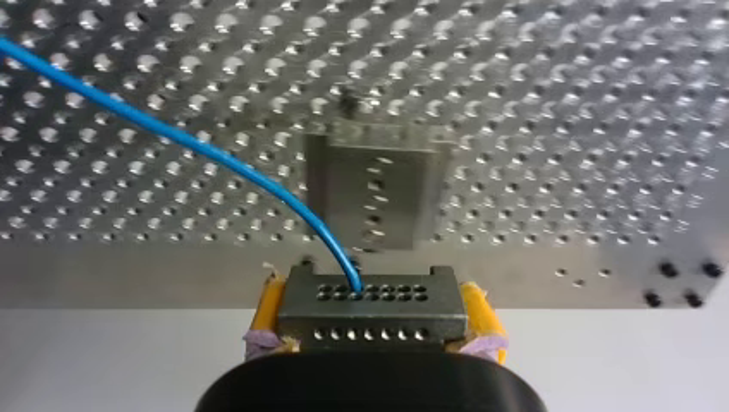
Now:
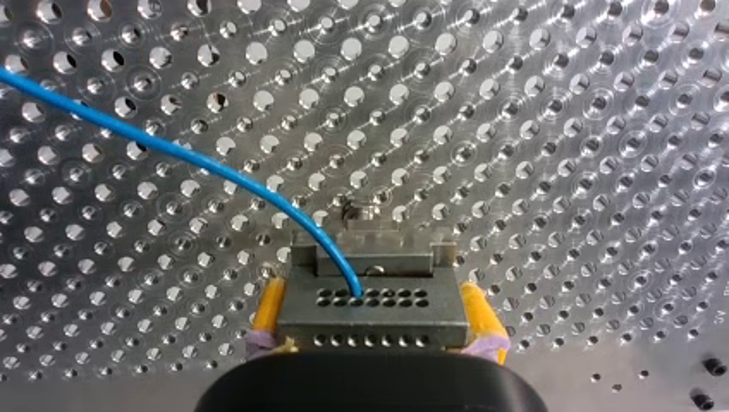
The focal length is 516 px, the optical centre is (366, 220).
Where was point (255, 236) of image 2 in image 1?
[254, 118]
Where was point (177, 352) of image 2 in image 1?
[177, 223]
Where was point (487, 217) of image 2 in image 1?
[479, 116]
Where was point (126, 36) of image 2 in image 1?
out of view
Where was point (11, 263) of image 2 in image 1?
[11, 126]
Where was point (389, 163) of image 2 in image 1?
[390, 55]
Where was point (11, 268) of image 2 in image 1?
[13, 131]
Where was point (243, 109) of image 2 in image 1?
out of view
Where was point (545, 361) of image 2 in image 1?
[517, 254]
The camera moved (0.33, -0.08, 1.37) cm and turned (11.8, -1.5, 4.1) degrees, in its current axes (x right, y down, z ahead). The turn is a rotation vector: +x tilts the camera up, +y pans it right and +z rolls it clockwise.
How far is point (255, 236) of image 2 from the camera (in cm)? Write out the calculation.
Same point in image 1: (254, 118)
Lens distortion: small
Without the rotation = (254, 118) rotated by (-11.8, 1.5, -4.1) degrees = (267, 233)
Disparity in x = 267 − 255 = 12 px
Pixels from centre = 267 − 366 = -99 px
Depth = (focal length × move right − pixels from centre × move ahead) / disparity = (516 × 0.33 − (-99) × 1.37) / 12 = (170.28 − (-135.63)) / 12 = 305.91 / 12 = 25.5 cm
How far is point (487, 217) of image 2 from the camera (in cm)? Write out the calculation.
Same point in image 1: (479, 116)
Lens distortion: small
Without the rotation = (479, 116) rotated by (-11.8, 1.5, -4.1) degrees = (487, 215)
Disparity in y = 215 − 217 = -2 px, too small to triangulate
Estimated depth ≈ 25.7 cm
